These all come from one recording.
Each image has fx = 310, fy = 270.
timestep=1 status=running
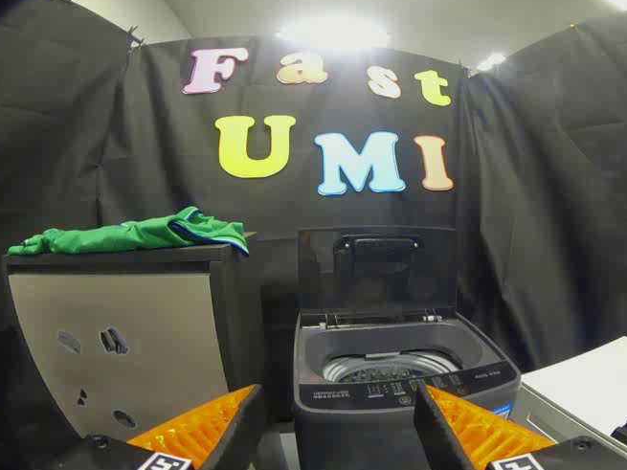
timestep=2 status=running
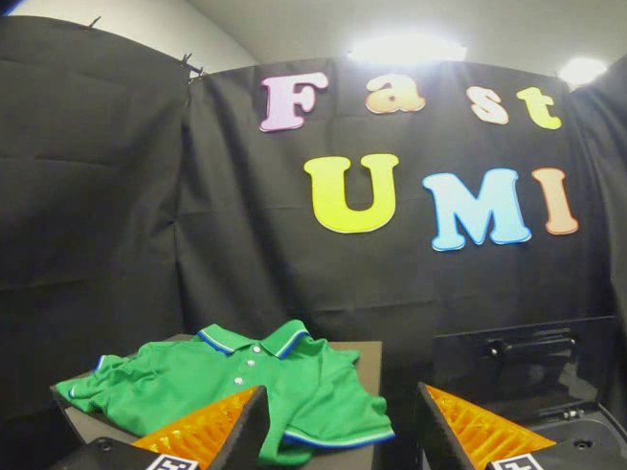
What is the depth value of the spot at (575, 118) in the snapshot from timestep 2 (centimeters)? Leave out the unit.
97
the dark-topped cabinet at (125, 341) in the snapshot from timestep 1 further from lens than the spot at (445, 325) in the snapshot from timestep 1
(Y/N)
N
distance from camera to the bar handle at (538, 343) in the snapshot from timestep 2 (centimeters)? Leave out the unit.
37
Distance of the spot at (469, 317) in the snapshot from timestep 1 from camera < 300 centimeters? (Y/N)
Y
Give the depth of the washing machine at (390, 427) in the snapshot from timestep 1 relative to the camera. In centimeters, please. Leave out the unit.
33
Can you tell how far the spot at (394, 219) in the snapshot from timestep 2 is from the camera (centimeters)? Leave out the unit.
101
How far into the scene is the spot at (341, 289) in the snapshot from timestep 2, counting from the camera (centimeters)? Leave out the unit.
99
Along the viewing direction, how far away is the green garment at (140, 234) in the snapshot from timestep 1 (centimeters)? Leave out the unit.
32
